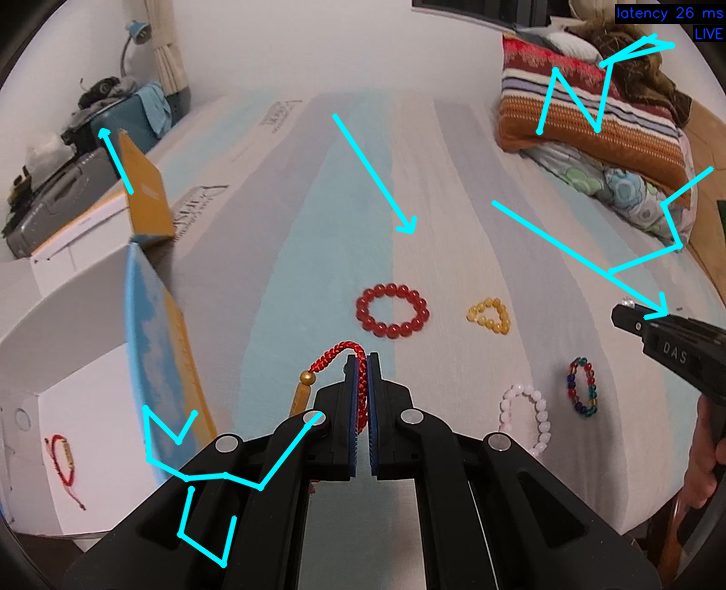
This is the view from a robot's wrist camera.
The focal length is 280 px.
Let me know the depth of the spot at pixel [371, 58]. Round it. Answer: 76 cm
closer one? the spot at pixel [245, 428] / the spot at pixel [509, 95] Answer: the spot at pixel [245, 428]
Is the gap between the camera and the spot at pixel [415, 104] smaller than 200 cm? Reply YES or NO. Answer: YES
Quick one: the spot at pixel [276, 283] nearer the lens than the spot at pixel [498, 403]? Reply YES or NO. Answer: NO
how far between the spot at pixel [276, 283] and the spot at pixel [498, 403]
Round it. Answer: 27 cm
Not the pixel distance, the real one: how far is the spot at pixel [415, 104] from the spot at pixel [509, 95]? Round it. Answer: 35 cm
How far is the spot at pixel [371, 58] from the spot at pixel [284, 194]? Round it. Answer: 80 cm
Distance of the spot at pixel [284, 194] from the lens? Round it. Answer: 45 cm
